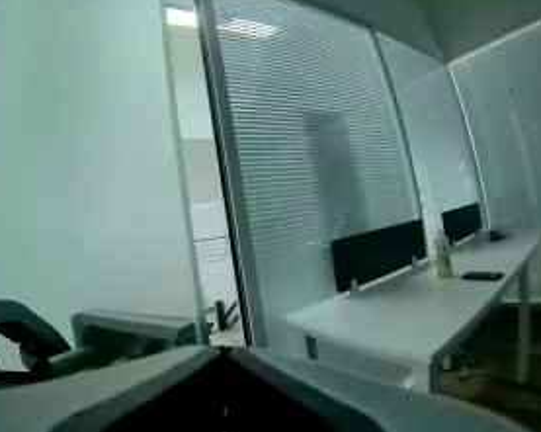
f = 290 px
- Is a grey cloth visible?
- No
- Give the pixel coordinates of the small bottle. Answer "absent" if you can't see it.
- [446, 257]
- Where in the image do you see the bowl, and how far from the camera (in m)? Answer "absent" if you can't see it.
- absent
